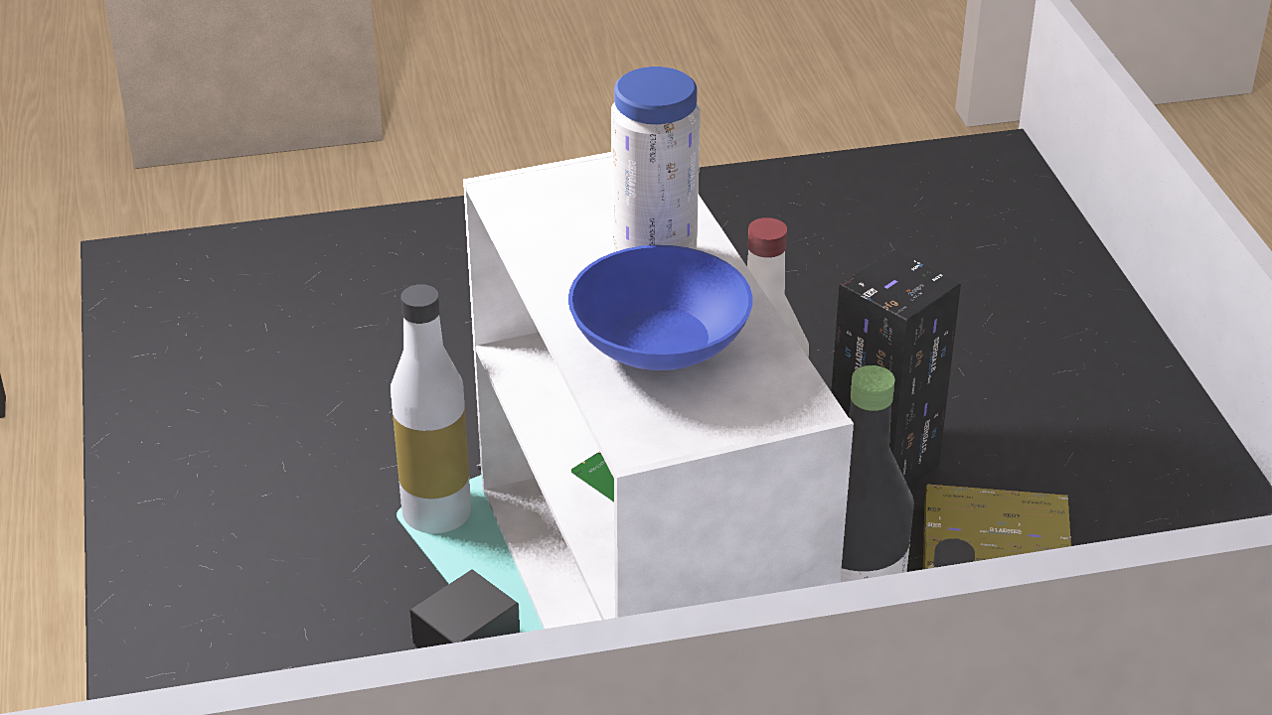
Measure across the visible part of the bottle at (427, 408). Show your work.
Real span ~ 5.9 cm
Edges: (393, 411), (464, 406)
Span in pixels = sqrt((464 - 393)**2 + (411 - 406)**2) = 71 px
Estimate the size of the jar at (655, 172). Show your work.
Real span ~ 12.6 cm
Edges: (655, 67), (655, 244)
Span in pixels = 244 - 67 = 177 px
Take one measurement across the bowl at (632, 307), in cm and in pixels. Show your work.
Real span ~ 12.5 cm
Edges: (569, 307), (750, 307)
Span in pixels = 750 - 569 = 181 px
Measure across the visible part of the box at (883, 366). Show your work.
Real span ~ 10.0 cm
Edges: (834, 360), (949, 374)
Span in pixels = sqrt((949 - 834)**2 + (374 - 360)**2) = 116 px
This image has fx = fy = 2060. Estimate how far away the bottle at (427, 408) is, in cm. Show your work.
Distance = focal length * real span / span in pixels = 2060 * 5.9 / 71 = 171.2 cm
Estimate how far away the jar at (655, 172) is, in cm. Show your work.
Distance = focal length * real span / span in pixels = 2060 * 12.6 / 177 = 146.6 cm
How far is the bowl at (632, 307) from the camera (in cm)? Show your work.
Distance = focal length * real span / span in pixels = 2060 * 12.5 / 181 = 142.3 cm
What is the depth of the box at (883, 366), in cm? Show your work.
Distance = focal length * real span / span in pixels = 2060 * 10.0 / 116 = 177.6 cm
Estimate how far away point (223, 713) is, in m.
0.928
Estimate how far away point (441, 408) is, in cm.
168.6
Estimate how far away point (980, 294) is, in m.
2.043
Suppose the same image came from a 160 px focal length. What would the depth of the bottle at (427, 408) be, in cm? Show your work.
Distance = focal length * real span / span in pixels = 160 * 5.9 / 71 = 13.3 cm
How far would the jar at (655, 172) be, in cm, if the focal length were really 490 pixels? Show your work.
Distance = focal length * real span / span in pixels = 490 * 12.6 / 177 = 34.9 cm
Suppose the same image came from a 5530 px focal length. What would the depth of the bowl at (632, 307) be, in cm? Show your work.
Distance = focal length * real span / span in pixels = 5530 * 12.5 / 181 = 381.9 cm
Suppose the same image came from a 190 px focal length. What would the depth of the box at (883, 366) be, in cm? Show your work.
Distance = focal length * real span / span in pixels = 190 * 10.0 / 116 = 16.4 cm
